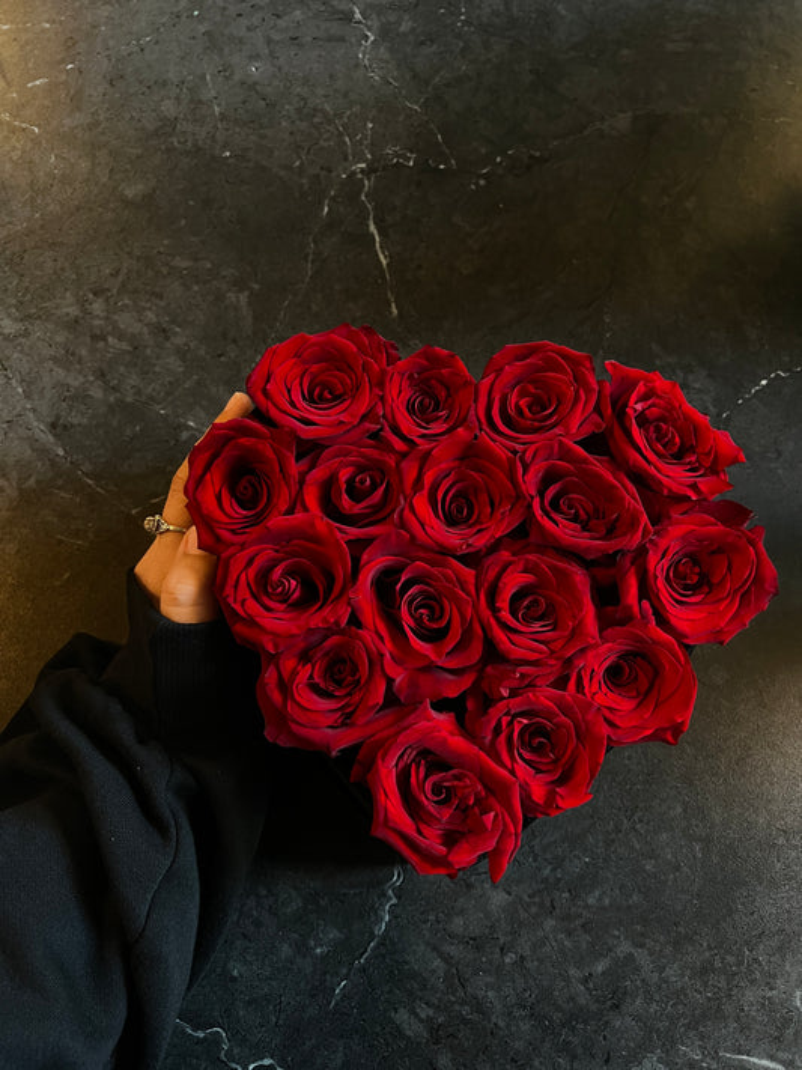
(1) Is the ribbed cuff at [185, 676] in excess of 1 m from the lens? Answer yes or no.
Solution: no
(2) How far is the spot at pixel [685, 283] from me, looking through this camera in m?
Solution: 0.924 m
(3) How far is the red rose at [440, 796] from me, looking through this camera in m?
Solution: 0.599 m
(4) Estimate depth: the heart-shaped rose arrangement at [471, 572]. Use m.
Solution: 0.627 m
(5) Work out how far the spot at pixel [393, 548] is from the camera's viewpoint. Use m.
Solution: 0.629 m
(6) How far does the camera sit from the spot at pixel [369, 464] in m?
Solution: 0.649 m
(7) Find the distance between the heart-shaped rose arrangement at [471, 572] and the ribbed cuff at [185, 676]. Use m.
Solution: 0.135 m
